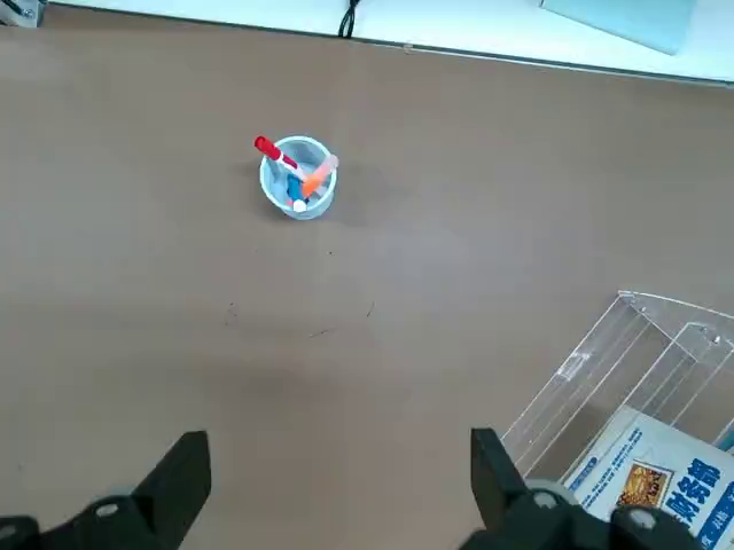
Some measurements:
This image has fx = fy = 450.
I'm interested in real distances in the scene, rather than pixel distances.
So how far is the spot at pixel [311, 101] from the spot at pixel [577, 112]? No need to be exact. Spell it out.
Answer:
thirty-eight centimetres
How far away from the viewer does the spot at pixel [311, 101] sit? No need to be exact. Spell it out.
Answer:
sixty-two centimetres
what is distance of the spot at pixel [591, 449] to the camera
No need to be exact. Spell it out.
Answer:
fifty-five centimetres
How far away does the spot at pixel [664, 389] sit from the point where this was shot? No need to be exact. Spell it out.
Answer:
sixty-four centimetres
